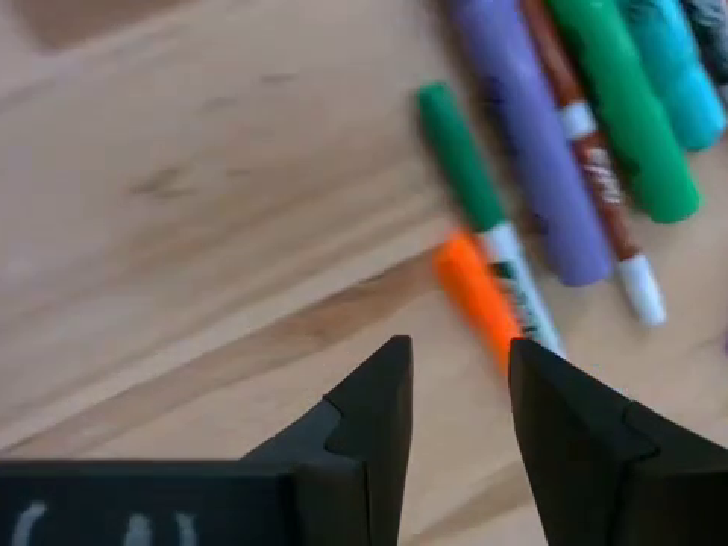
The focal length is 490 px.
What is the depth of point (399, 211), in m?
0.163
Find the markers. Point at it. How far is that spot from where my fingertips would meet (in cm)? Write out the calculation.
Where the fingertips would meet: at (468, 364), depth ≈ 11.0 cm
Markers: at (619, 137), depth ≈ 16.6 cm
Ahead = object depth − fingertip depth = 16.6 − 11.0 = 5.6 cm
Right of the fingertips ≈ 5.7 cm
Down from the fingertips ≈ -6.7 cm
Straight-line distance = √(ahead² + right² + down²) = √(5.6² + 5.7² + (-6.7)²) = 10.4 cm
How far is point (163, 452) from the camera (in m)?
0.163
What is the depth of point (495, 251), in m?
0.171
